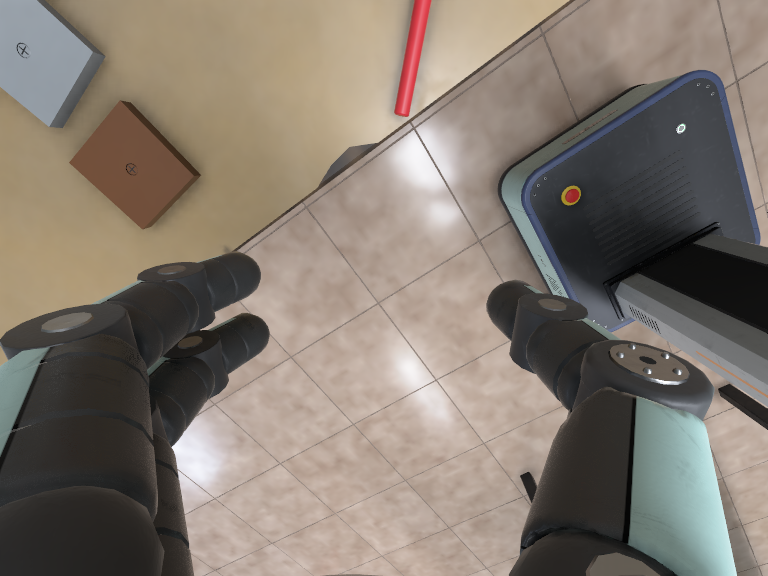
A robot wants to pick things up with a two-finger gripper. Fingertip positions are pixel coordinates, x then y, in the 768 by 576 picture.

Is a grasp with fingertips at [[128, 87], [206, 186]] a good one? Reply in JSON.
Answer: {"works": false, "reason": "slips"}

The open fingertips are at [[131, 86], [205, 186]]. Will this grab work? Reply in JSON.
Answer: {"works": false, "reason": "slips"}

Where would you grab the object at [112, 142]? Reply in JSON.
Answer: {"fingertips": [[109, 202], [172, 132]]}

